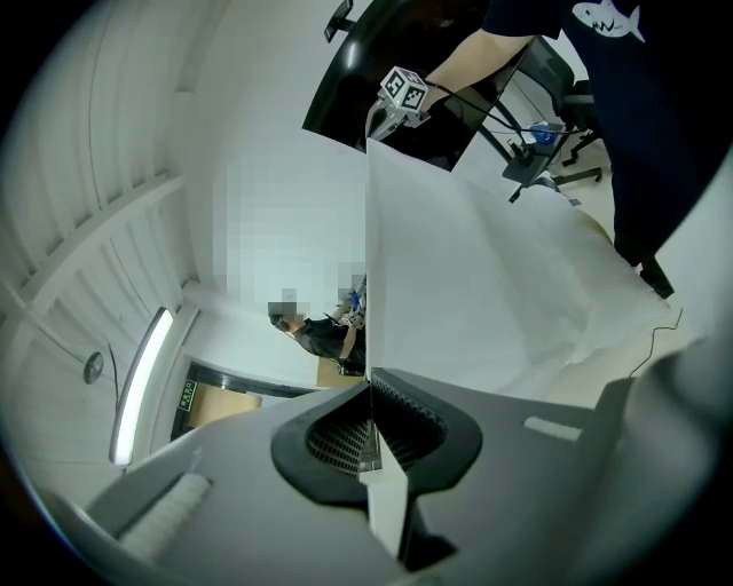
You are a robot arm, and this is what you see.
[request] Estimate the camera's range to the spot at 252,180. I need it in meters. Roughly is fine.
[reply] 1.01 meters
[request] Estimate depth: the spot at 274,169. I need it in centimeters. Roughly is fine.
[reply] 99 centimeters
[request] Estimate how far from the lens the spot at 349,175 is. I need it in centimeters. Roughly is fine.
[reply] 108 centimeters
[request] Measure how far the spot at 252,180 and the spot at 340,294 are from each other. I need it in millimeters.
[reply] 1390 millimeters
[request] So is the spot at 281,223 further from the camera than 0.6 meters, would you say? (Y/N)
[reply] Y
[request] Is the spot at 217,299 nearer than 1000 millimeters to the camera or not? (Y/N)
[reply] N
